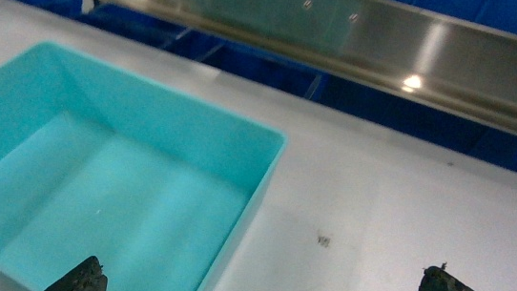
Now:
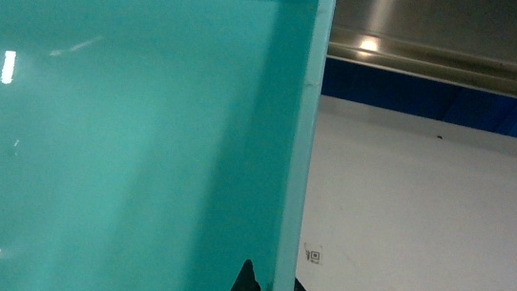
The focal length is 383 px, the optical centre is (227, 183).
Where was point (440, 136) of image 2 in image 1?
[451, 164]
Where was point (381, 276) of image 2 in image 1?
[375, 263]
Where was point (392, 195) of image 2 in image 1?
[397, 202]
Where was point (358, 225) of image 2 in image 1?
[363, 221]
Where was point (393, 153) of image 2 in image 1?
[405, 168]
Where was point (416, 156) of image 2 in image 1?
[425, 174]
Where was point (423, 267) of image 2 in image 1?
[415, 263]
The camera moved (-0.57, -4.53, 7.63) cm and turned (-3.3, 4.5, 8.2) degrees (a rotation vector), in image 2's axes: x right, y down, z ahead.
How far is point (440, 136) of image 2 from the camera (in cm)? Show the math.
Match in image 1: (451, 164)
Lens distortion: small
Without the rotation = (451, 164) rotated by (3.3, -4.5, -8.2) degrees = (407, 114)
Shift in x = 407 - 440 = -33 px
Pixels from centre = 407 - 227 = 180 px
Depth = (focal length × move right - pixels from centre × move ahead) / shift = (383 × (-0.57) - 180 × 7.63) / (-33) = (-218.31 - 1373.4) / (-33) = -1591.71 / (-33) = 48.2 cm
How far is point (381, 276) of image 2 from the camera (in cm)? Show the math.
Match in image 1: (375, 263)
Lens distortion: small
Without the rotation = (375, 263) rotated by (3.3, -4.5, -8.2) degrees = (348, 219)
Shift in y = 219 - 276 = -57 px
Pixels from centre = 219 - 183 = 36 px
Depth = (focal length × move down - pixels from centre × move ahead) / shift = (383 × (-4.53) - 36 × 7.63) / (-57) = (-1734.99 - 274.68) / (-57) = -2009.67 / (-57) = 35.3 cm
